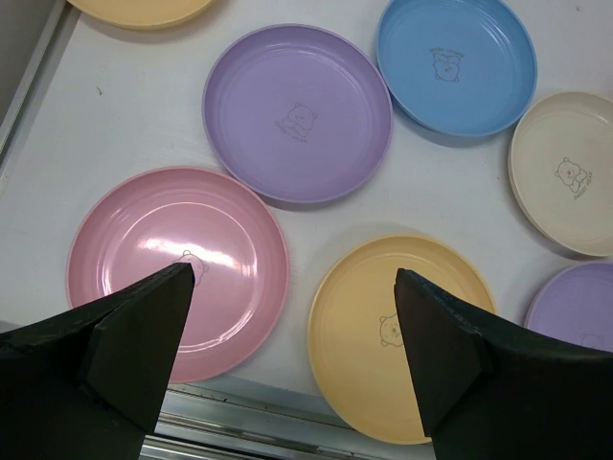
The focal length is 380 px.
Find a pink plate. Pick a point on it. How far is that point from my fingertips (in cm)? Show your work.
Where the fingertips would meet: pixel (291, 275), depth ≈ 14.9 cm
Pink plate: pixel (167, 216), depth ≈ 36.6 cm
Forward = object depth - fingertip depth = 36.6 - 14.9 = 21.7 cm
Right of the fingertips ≈ -13.0 cm
Down from the fingertips ≈ -3.4 cm
Distance = sqrt(forward^2 + right^2 + down^2) = sqrt(21.7^2 + (-13.0)^2 + (-3.4)^2) = 25.5 cm
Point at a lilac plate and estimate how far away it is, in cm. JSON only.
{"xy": [571, 310], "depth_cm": 42.0}
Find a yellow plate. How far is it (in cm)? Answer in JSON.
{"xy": [356, 350], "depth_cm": 37.7}
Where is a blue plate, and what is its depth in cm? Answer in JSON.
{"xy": [456, 57], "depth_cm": 45.3}
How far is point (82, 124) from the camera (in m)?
0.375
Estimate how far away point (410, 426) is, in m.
0.362
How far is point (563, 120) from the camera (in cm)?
46.2
